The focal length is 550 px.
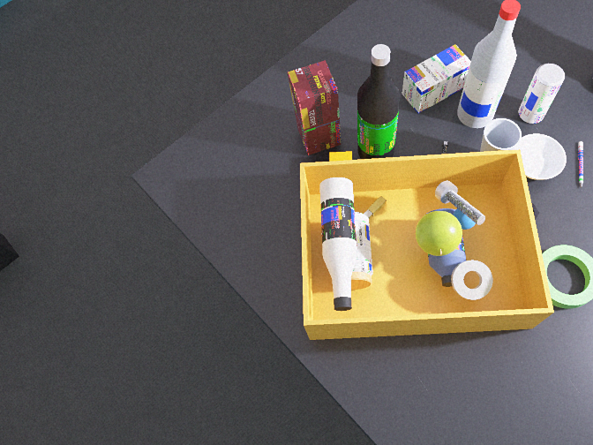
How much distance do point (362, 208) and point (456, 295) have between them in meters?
0.25

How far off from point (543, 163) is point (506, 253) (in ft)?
0.70

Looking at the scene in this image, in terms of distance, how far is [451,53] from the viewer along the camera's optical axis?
1.13 meters

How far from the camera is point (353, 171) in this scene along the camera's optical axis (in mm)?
1026

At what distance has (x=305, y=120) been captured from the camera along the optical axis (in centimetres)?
103.7

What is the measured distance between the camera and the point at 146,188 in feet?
3.81

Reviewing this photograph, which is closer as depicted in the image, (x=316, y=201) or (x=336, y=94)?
(x=336, y=94)

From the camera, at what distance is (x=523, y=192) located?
37.22 inches

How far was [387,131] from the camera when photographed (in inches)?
39.96

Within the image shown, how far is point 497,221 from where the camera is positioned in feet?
3.44

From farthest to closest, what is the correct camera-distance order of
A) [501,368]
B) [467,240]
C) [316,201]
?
[316,201]
[467,240]
[501,368]

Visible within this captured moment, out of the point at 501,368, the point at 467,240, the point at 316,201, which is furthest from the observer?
the point at 316,201

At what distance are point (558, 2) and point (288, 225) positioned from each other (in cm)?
82.3

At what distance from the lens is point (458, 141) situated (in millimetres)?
1128

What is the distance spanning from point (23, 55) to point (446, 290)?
7.050 ft

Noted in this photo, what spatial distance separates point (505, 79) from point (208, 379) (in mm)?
1263

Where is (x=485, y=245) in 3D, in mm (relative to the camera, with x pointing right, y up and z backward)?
(361, -45, -1031)

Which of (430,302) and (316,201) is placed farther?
(316,201)

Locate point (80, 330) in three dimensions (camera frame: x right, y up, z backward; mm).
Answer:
(-717, -360, -1869)

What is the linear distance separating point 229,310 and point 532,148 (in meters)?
1.11

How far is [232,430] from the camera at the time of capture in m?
1.69

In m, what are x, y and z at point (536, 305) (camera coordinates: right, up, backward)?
(0.407, -0.141, -0.910)
